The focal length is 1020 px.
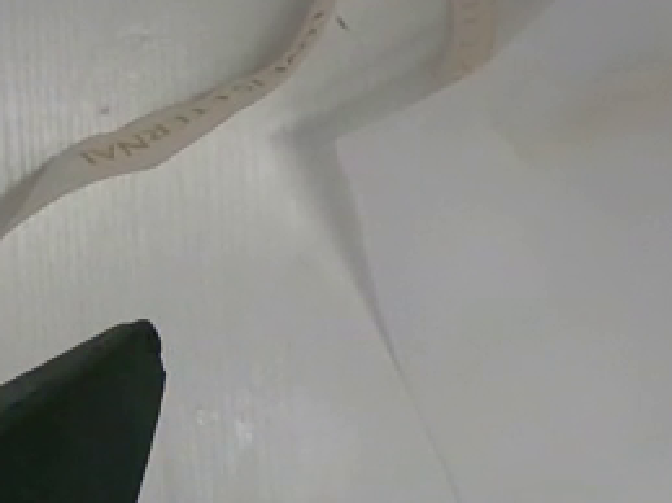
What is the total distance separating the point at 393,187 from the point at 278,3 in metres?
0.090

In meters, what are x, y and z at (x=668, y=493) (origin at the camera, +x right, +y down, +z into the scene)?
(0.186, 0.136, 0.554)

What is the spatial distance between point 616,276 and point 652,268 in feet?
0.092

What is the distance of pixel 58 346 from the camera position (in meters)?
0.364

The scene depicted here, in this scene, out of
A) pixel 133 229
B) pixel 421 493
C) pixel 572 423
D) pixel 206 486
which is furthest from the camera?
pixel 572 423

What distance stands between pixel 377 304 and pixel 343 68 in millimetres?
99

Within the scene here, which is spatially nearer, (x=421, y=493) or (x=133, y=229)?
(x=133, y=229)

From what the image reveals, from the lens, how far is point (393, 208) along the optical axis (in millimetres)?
430

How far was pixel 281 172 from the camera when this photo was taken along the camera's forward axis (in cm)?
40.0

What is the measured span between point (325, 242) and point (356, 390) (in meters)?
0.066

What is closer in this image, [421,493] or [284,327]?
[284,327]

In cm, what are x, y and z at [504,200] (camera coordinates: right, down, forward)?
(7.8, -2.3, 46.2)

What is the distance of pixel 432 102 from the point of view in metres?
0.433

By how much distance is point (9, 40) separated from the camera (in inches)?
13.48

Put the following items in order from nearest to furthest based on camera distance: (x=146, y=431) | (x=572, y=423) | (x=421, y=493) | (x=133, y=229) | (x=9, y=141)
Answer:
1. (x=146, y=431)
2. (x=9, y=141)
3. (x=133, y=229)
4. (x=421, y=493)
5. (x=572, y=423)

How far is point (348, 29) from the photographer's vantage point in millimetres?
407

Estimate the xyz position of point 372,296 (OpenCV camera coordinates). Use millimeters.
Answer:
(16, 19, 430)

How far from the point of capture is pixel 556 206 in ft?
1.573

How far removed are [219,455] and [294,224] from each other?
9.3 centimetres

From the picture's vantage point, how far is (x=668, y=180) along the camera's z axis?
1.707ft

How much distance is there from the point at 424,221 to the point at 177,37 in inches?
5.20

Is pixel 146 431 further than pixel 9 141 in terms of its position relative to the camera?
No

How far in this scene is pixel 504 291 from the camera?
469 mm
